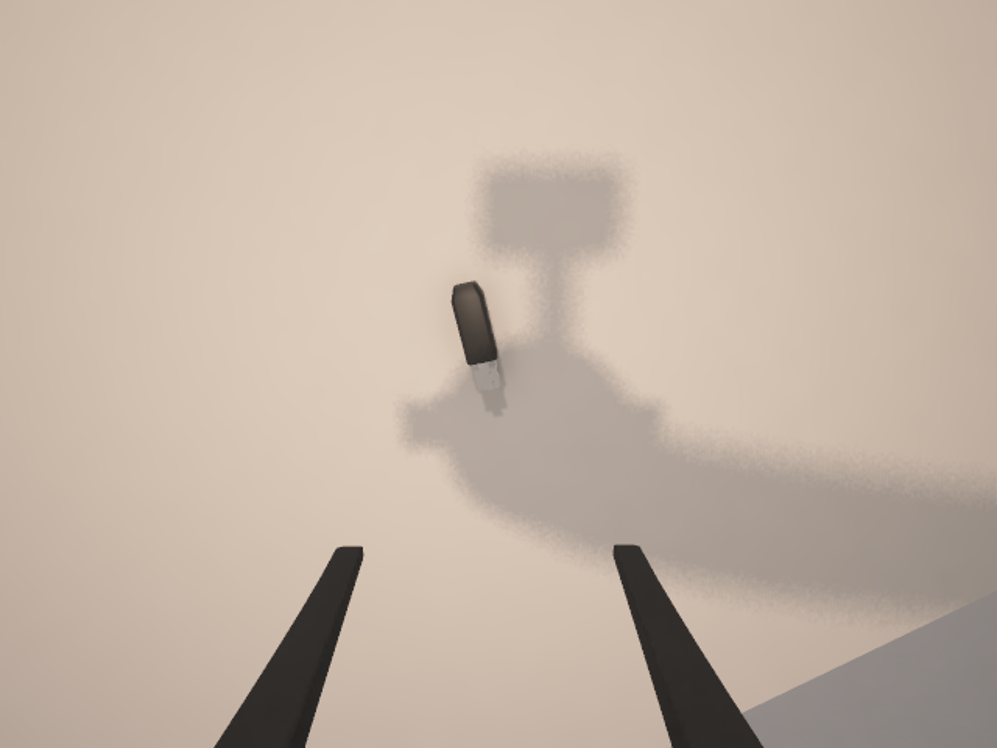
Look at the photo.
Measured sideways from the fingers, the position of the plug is 0.6 centimeters to the left.
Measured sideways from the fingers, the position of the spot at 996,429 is 27.2 centimeters to the right.
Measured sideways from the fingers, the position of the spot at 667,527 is 10.2 centimeters to the right.
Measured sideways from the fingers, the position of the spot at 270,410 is 11.7 centimeters to the left.
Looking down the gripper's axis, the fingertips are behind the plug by 15.7 centimeters.
